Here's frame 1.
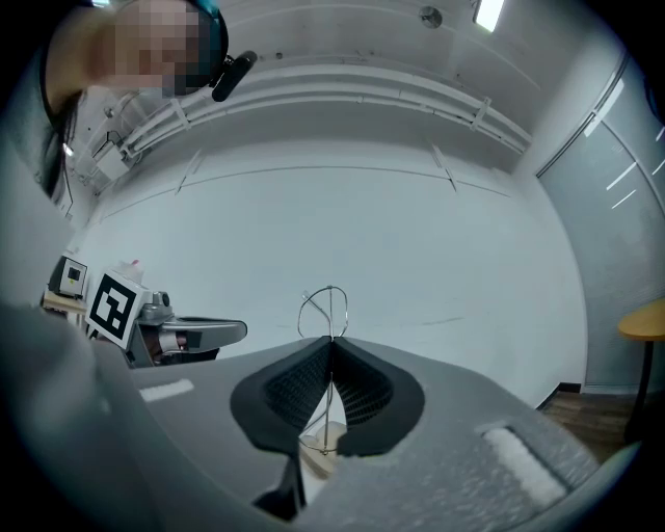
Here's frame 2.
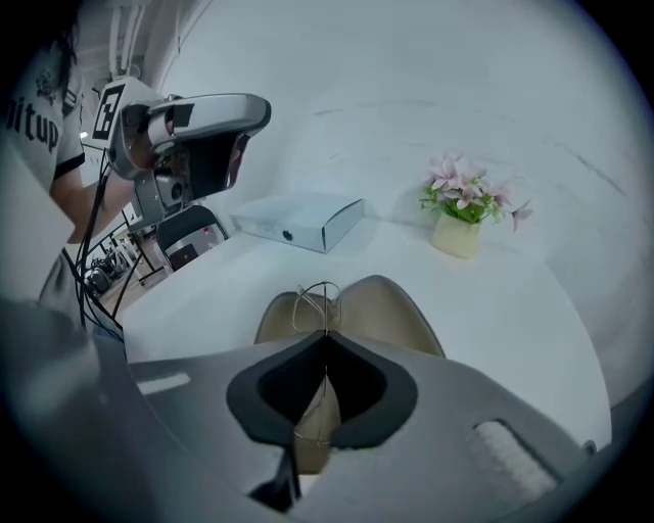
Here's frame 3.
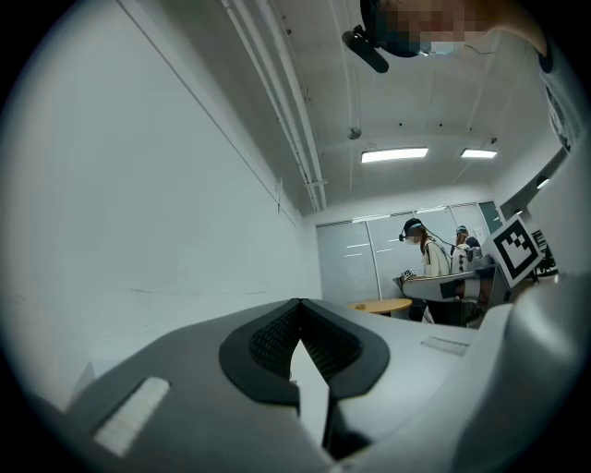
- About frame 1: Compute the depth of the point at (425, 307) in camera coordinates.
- 28.7 inches or so.
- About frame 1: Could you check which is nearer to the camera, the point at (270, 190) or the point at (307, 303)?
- The point at (307, 303) is closest.
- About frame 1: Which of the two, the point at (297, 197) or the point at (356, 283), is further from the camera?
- The point at (297, 197) is further away.
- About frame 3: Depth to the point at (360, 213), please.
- The depth is 106.0 inches.
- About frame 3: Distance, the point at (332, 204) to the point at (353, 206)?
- roughly 16.9 inches
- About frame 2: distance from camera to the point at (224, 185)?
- It's about 5.6 inches away.
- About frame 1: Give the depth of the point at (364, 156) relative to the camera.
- I'd say 44.3 inches.
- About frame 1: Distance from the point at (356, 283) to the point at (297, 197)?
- My estimate is 25.1 inches.
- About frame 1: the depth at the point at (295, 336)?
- Maybe 27.5 inches.
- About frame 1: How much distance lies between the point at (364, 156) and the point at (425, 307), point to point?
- That's roughly 46.8 inches.
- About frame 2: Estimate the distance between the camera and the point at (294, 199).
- I'd estimate 17.3 inches.
